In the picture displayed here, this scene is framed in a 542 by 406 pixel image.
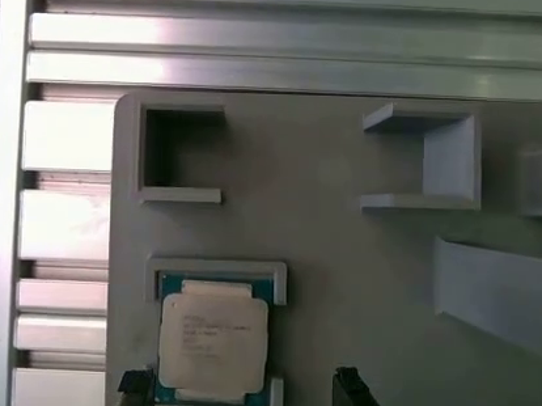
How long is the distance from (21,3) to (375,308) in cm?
20.8

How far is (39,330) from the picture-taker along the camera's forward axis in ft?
0.73

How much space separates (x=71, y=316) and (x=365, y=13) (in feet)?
0.63

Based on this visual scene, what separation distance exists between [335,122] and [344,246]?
54 mm

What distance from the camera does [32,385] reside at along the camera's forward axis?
224 mm

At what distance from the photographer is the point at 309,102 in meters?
0.23

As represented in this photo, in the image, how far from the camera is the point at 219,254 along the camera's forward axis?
0.22 metres

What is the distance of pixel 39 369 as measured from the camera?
22.4cm

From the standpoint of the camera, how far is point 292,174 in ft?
0.75

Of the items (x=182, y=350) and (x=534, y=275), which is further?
(x=182, y=350)

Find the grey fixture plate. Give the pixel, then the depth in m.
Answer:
[344, 299], 0.231 m

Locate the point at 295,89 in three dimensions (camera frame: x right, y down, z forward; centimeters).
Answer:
(1.1, -5.1, 23.5)

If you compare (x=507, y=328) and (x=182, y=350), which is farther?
(x=182, y=350)

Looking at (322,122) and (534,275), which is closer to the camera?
(534,275)

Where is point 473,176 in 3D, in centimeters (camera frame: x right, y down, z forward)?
(7.2, -1.0, 19.5)

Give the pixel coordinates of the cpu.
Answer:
(210, 345)

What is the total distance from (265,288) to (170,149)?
71 mm

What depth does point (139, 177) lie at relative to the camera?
18.3 centimetres

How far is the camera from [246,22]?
0.765ft
